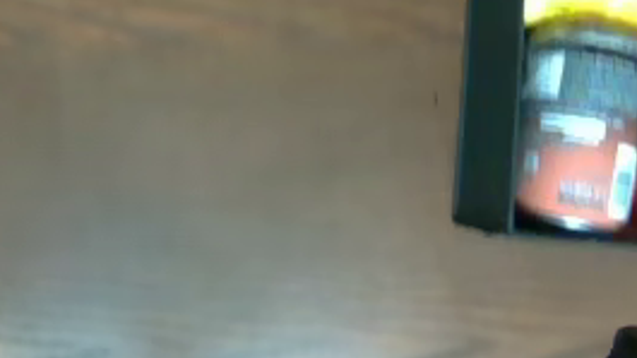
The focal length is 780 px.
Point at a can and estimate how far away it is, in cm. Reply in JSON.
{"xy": [590, 87], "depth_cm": 40.5}
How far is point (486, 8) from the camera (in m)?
0.450
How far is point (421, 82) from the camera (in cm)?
47.4
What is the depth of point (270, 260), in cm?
46.2
